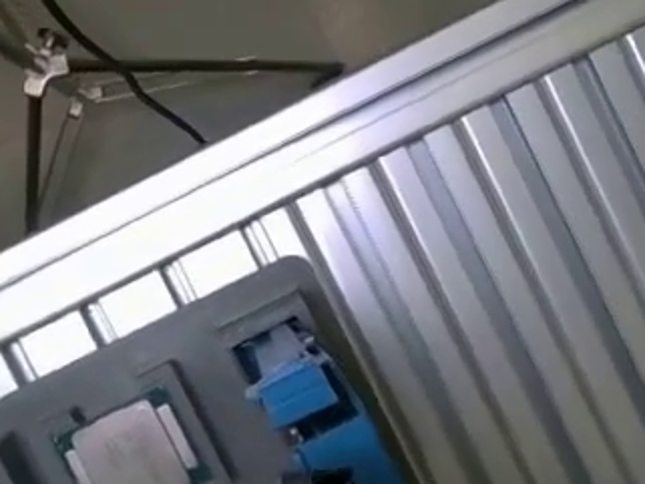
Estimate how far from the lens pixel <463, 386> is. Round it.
Approximately 36 centimetres
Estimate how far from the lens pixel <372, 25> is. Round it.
Approximately 121 centimetres
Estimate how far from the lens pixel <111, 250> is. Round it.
Approximately 35 centimetres
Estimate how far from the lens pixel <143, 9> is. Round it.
Approximately 119 centimetres
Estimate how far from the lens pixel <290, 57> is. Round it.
Approximately 120 centimetres
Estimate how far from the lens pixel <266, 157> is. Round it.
Approximately 35 centimetres
